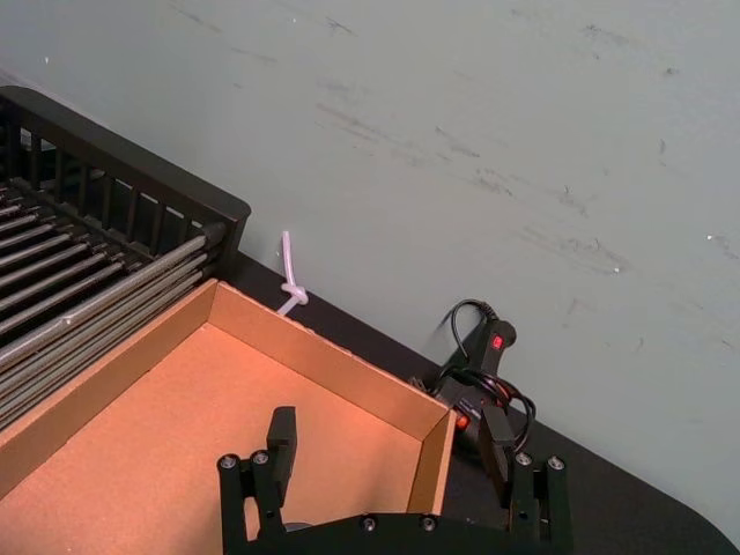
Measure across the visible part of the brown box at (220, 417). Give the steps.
Real span ≈ 24.5 cm
Endpoints: (22, 417), (452, 417)
Apparent span = 452 - 22 = 430 px
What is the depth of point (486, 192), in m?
0.357
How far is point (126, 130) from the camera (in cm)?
44.2
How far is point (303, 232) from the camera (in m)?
0.424
